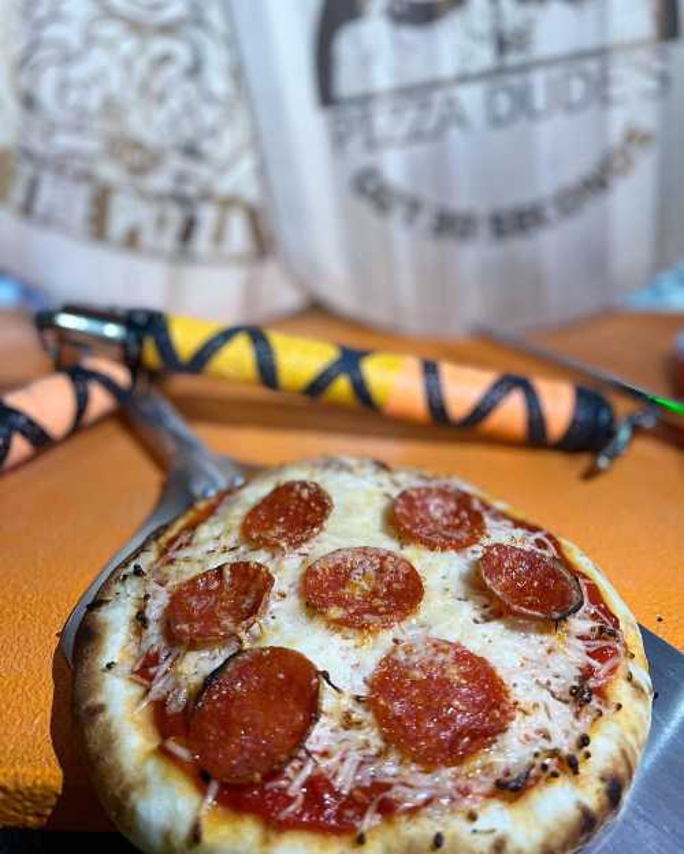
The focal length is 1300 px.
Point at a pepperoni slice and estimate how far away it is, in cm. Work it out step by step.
Pixel: (438, 701)
Opposite edges: (371, 680), (508, 723)
Size in pixels = √((508 − 371)² + (723 − 680)²) = 144 px
True size ≈ 4.6 cm
Depth = focal length × true size ÷ size in pixels = 1300 × 4.6 ÷ 144 = 41.5 cm
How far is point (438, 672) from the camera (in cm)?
42.7
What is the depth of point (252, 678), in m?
0.421
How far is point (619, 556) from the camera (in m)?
0.529
